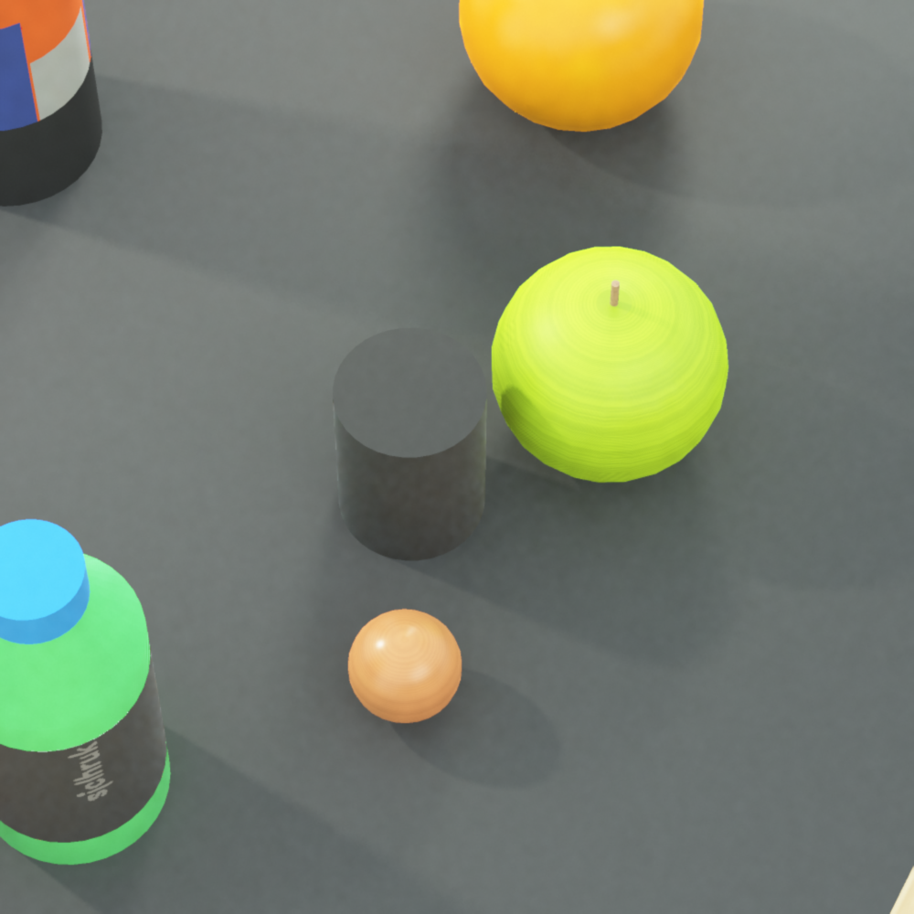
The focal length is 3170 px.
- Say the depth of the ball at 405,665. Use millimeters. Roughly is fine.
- From the look of it, the ball at 405,665 is 908mm from the camera.
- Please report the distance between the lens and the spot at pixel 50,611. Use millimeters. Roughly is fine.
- From the lens, the spot at pixel 50,611 is about 814mm away.
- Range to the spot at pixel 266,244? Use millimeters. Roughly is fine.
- From the lens, the spot at pixel 266,244 is about 1024mm away.
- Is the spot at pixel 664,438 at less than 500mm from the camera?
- No
